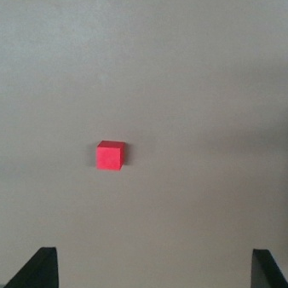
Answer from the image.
the red cube at (109, 155) span across = 1.6 inches
